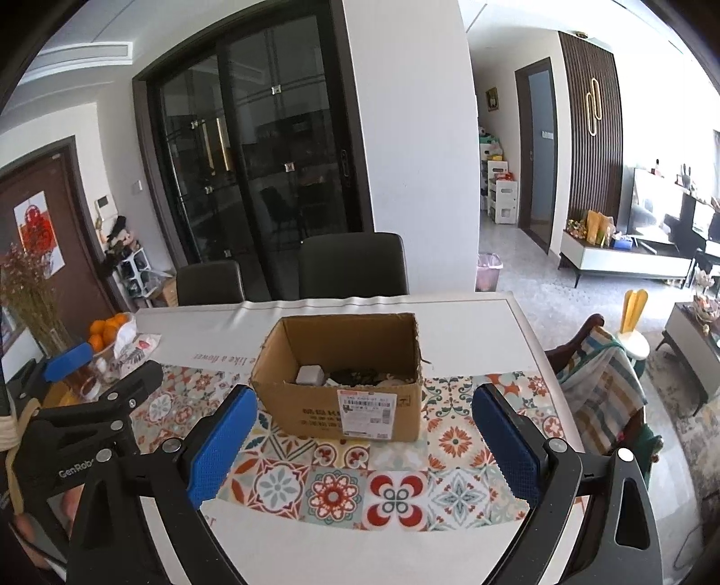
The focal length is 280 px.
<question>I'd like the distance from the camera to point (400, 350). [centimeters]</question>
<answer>47.7 centimeters</answer>
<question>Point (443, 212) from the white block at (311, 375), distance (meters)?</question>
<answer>1.235 meters</answer>
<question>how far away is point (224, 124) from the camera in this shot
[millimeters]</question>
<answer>1300 millimeters</answer>
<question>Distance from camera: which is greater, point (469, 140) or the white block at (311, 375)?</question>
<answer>point (469, 140)</answer>
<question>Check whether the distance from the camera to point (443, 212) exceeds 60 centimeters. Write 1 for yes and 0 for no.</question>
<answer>1</answer>
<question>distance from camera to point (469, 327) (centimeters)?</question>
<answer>61.7 centimeters</answer>
